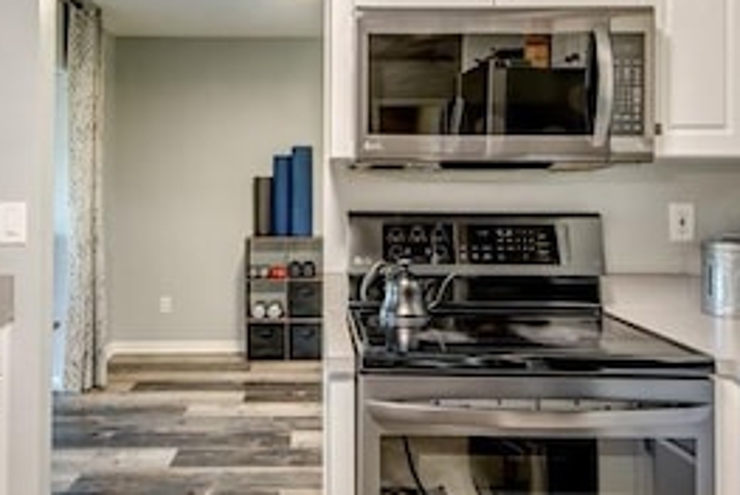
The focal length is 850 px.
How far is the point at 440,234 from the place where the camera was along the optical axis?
2.52 meters

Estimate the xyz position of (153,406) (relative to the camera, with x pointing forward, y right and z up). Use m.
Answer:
(4.75, -1.21, -0.85)

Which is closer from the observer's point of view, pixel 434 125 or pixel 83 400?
pixel 434 125

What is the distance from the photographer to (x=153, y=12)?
200 inches

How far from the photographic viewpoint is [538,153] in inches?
87.1

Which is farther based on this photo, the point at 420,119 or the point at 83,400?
the point at 83,400

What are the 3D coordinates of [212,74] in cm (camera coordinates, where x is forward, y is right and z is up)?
(595, -115, 126)

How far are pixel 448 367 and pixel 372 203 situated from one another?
0.79 m

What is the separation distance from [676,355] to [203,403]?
333cm

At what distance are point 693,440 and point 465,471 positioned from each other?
490 millimetres

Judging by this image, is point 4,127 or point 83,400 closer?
point 4,127

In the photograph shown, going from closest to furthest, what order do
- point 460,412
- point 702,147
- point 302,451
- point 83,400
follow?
point 460,412 → point 702,147 → point 302,451 → point 83,400

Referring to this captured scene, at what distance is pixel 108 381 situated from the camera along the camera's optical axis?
5.34 m

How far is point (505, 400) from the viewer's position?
193cm

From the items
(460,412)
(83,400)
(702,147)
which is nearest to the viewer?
(460,412)

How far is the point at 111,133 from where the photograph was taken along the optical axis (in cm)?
587

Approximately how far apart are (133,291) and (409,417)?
14.8 ft

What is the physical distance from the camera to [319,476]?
145 inches

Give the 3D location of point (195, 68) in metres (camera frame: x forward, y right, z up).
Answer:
(5.93, -1.27, 1.30)

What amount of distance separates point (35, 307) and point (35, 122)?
56cm

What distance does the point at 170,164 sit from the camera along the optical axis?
599 centimetres

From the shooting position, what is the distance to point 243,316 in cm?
612

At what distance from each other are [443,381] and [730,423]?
61 cm
